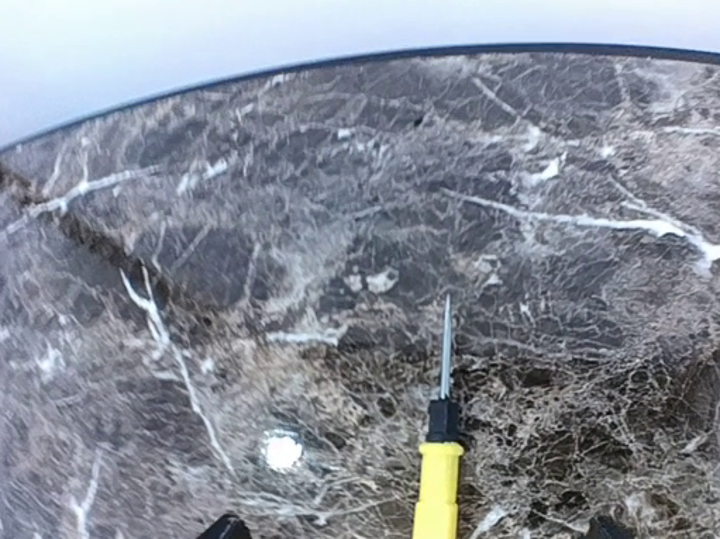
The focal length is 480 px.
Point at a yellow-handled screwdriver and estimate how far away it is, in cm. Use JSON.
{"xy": [436, 510], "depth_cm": 18.5}
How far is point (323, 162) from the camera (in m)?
0.288
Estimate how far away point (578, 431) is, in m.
0.199
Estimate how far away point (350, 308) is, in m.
0.246
